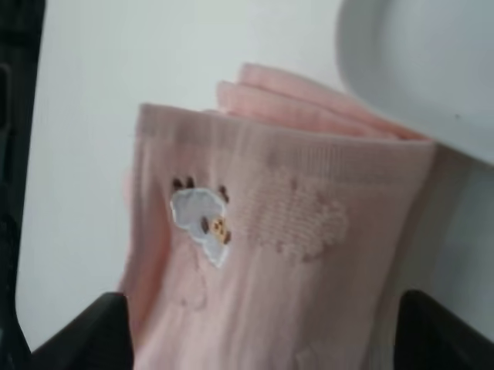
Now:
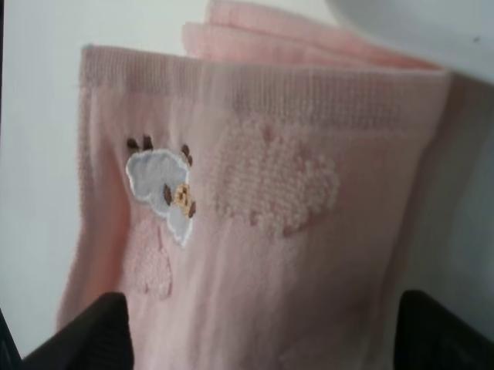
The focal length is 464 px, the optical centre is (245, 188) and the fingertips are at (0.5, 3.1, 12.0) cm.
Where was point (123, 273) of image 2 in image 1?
[163, 288]
